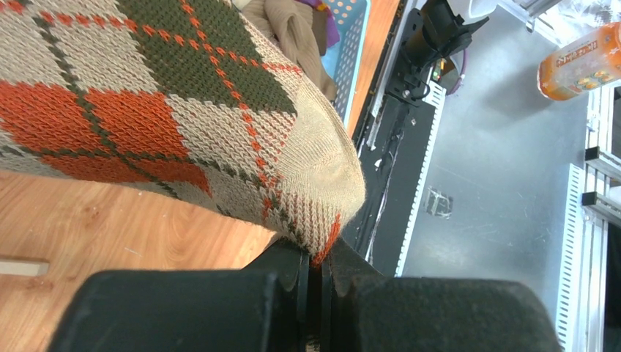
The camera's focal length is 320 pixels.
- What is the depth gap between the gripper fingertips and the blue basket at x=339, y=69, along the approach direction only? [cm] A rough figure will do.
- 37 cm along the approach axis.
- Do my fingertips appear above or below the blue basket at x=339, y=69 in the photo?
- The fingertips appear below the blue basket at x=339, y=69 in the photo.
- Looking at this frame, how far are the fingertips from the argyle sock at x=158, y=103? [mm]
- roughly 87 mm
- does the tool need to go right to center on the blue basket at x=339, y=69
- Yes.
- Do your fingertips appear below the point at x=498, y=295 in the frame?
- No.
